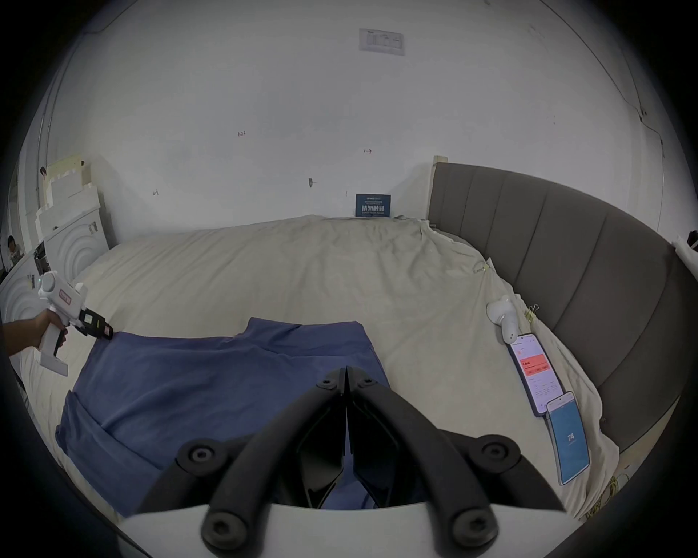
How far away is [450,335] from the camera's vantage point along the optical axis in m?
0.324

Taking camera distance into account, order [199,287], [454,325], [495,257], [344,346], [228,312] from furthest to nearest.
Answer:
[495,257], [199,287], [228,312], [454,325], [344,346]

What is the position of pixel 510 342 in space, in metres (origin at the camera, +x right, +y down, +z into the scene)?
(0.277, 0.107, 0.273)

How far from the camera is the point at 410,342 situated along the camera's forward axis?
0.318m

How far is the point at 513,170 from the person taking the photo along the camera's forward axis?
885 millimetres

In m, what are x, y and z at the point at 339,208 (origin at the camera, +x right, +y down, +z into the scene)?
(-0.050, -0.355, 0.988)

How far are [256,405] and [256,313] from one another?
19.3 cm

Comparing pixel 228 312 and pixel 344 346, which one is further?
pixel 228 312

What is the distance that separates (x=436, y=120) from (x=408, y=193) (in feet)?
1.388

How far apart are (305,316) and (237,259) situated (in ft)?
1.138

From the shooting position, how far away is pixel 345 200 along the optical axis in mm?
970

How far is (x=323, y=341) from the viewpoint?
0.305 m

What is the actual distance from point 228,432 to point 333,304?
0.287 meters

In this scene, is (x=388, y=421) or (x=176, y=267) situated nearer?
(x=388, y=421)

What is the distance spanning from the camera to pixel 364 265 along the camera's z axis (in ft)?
1.735

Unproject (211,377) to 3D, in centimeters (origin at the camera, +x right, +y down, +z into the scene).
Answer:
(-20.6, 14.7, 24.1)

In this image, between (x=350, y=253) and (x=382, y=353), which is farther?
(x=350, y=253)

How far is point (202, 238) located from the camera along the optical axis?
757mm

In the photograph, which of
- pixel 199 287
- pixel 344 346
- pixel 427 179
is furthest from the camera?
pixel 427 179

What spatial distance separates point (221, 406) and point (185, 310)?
0.266 m

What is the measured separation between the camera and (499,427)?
0.182 metres

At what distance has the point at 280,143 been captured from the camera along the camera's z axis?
0.792 metres

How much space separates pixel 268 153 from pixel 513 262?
3.415ft
